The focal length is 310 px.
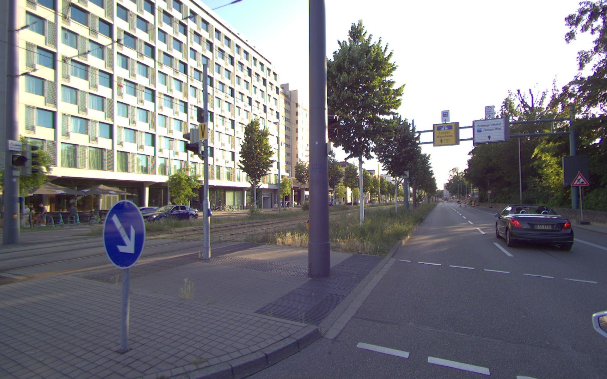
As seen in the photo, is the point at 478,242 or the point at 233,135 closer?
the point at 478,242

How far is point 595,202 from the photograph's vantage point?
17654 millimetres

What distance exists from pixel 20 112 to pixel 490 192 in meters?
64.3

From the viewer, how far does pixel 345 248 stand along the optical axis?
9.24m

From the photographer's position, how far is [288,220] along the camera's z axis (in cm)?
1976

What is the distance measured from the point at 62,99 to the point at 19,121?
15.3 ft

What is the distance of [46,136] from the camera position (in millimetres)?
29860

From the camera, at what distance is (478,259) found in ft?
25.9

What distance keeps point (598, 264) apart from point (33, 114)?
39.8 m

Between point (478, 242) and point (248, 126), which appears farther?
point (248, 126)

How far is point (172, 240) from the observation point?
34.5ft

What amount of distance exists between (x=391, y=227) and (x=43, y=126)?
34174 millimetres

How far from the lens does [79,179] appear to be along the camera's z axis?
113 ft

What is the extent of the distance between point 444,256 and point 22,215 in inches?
1124

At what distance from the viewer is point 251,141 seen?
80.0 feet

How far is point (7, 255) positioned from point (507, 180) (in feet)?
182

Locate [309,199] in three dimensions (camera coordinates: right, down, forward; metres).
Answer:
(0.07, 0.15, 6.09)

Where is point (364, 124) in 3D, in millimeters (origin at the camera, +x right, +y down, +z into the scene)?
(2371, -2637, 12681)

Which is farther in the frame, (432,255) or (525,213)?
(525,213)

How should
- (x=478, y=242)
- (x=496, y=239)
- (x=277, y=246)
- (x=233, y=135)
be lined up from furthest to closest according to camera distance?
(x=233, y=135) → (x=496, y=239) → (x=478, y=242) → (x=277, y=246)

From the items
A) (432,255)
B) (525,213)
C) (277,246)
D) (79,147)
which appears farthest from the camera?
(79,147)

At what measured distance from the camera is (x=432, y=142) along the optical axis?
24207 mm

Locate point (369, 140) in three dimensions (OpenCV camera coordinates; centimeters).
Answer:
(258, -199, 1259)
